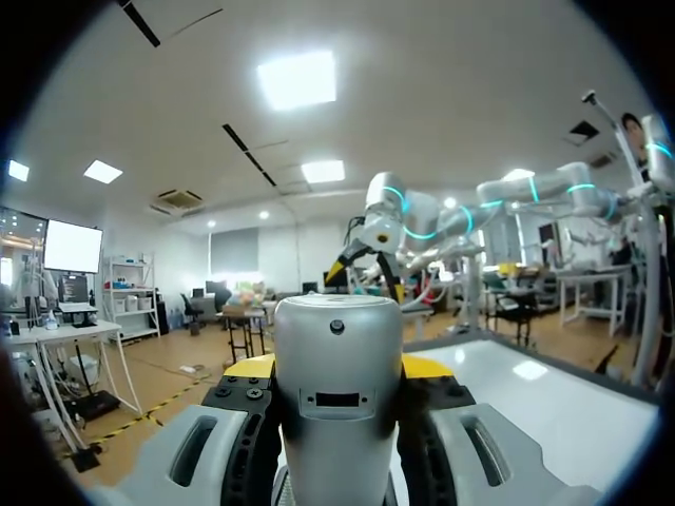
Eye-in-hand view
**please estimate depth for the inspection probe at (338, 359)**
Looks like 7 centimeters.

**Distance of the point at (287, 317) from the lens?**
Maybe 8 centimeters.

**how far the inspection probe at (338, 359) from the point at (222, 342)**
I'd say 413 centimeters.

